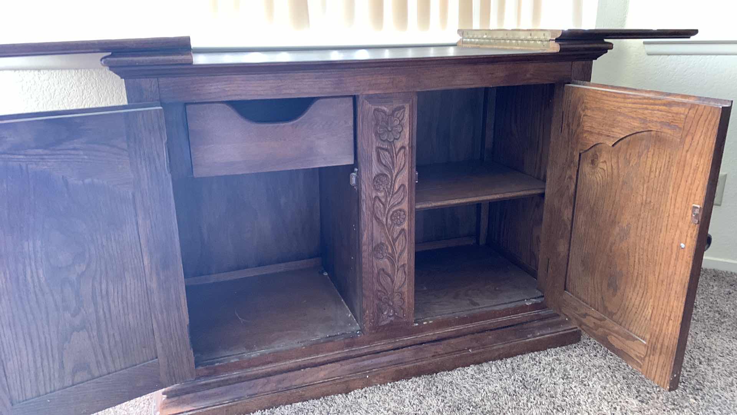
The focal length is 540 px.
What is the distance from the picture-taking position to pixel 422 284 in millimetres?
1361

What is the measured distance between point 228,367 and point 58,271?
0.40 metres

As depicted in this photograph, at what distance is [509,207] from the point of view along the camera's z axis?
150 centimetres

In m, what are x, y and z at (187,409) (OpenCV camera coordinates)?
(-0.34, 0.38, 1.02)

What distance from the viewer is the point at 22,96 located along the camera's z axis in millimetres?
1252

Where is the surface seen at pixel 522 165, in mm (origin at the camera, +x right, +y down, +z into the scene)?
(396, -108, 1390)

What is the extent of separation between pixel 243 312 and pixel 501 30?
2.94 ft

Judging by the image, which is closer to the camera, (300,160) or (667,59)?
(300,160)

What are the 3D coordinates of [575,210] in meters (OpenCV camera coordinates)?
(0.44, 0.01, 1.14)

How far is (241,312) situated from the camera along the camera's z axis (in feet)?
4.08

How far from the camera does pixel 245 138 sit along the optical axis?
0.96m

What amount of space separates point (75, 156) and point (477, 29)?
3.55ft

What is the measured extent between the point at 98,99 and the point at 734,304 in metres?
1.71

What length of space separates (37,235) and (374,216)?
57cm

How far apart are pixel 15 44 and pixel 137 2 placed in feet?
1.77

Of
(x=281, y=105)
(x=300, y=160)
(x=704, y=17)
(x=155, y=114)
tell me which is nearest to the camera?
(x=155, y=114)

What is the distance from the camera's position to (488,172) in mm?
1392

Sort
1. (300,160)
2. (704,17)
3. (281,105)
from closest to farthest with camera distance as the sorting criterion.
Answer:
(300,160), (281,105), (704,17)

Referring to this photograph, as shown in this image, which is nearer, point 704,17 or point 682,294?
point 682,294

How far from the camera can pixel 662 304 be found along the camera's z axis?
949 mm

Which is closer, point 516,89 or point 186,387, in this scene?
point 186,387

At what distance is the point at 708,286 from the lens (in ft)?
5.06

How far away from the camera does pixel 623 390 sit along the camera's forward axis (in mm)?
1108
